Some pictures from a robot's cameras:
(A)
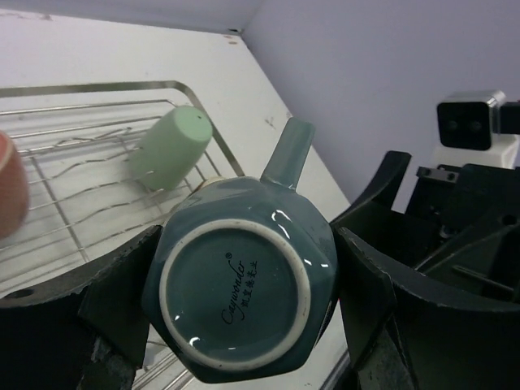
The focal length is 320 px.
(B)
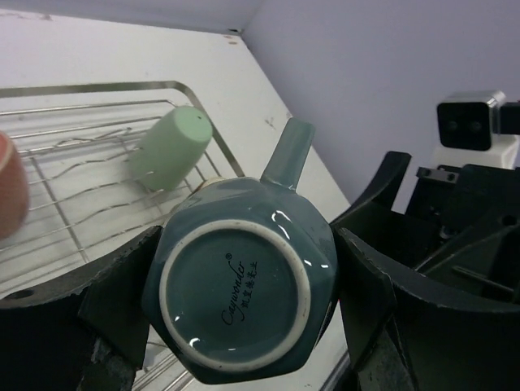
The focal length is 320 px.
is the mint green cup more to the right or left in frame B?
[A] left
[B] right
[A]
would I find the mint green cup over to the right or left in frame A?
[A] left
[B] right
[A]
